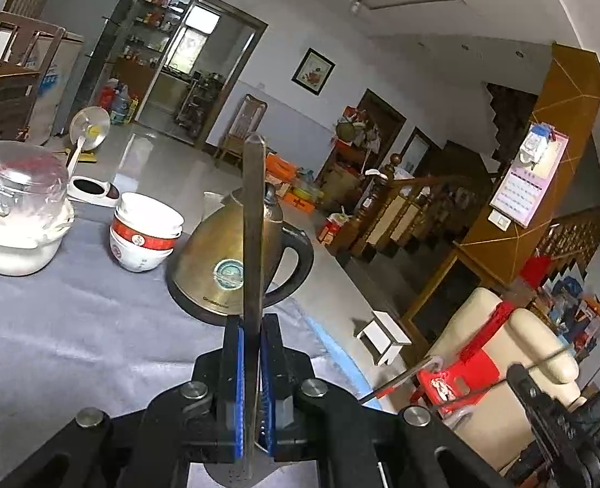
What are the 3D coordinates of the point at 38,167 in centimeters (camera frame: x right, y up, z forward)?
(-31.8, 9.6, 31.1)

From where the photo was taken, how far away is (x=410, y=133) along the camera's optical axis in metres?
5.38

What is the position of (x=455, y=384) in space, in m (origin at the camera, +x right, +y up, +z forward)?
(0.867, -0.743, 1.551)

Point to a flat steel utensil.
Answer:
(253, 235)

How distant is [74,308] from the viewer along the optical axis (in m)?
0.37

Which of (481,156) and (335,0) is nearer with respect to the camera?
(335,0)

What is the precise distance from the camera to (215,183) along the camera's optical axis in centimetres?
335.4

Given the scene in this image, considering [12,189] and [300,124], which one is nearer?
[12,189]

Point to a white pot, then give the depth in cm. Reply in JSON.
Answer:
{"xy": [13, 213], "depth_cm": 28.3}

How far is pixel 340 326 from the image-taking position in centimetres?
215.2

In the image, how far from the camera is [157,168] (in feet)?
9.41

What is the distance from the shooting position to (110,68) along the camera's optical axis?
2.92m

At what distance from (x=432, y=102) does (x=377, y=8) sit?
2322 mm

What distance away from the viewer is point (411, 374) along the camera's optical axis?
1.54 meters

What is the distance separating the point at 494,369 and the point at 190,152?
3957 mm

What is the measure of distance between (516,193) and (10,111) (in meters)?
2.54

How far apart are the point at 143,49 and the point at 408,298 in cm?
422.4

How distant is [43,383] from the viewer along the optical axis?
0.25 m

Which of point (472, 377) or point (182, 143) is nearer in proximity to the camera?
point (472, 377)
